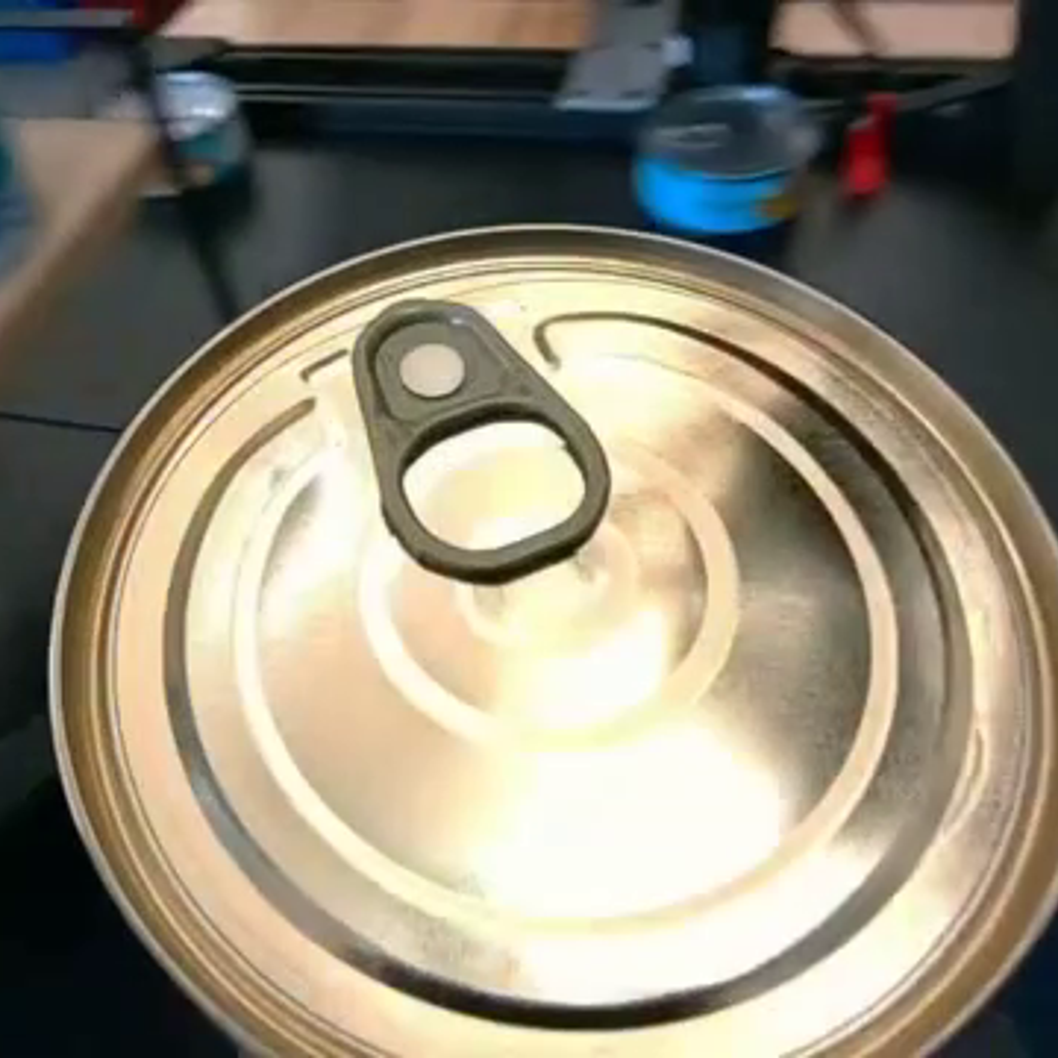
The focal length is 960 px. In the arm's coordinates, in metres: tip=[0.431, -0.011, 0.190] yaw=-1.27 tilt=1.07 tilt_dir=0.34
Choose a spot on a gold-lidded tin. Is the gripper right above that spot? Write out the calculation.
Gold-lidded tin: pixel (574, 636)
Spot straight below the gripper: (546, 703)
Error right in the picture: about 0.002 m
Error up in the picture: about -0.013 m, ignoring height (the point only appears above the landing spot because of the viewpoint)
Picture right, in the arm's axes = (cos(yaw), sin(yaw)) = (cos(-1.27), sin(-1.27)) = (0.296, -0.955)
Picture up, in the arm's axes = (-sin(yaw), cos(yaw)) = (0.955, 0.296)
Move = error right * picture right + error up * picture up = 0.002 * (0.296, -0.955) + (-0.013) * (0.955, 0.296) = (-0.012, -0.006) m
Target = tip + move = (0.431, -0.011) + (-0.012, -0.006) = (0.419, -0.017) m
Length of the move = sqrt((-0.012)^2 + (-0.006)^2) = 0.013 m
Lined up (within 0.02 m)? 0.013 < 0.02, so yes
